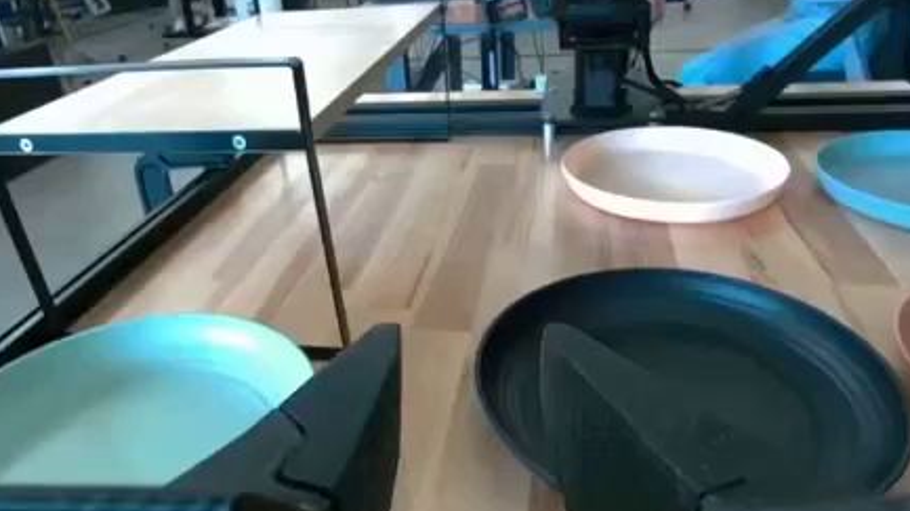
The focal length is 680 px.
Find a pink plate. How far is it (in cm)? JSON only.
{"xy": [673, 175], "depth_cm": 61.1}
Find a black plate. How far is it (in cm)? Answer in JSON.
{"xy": [753, 354], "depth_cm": 37.0}
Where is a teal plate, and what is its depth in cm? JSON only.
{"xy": [127, 400], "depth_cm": 38.7}
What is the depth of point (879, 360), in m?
0.326
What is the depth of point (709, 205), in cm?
51.2
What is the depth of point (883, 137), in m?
0.610
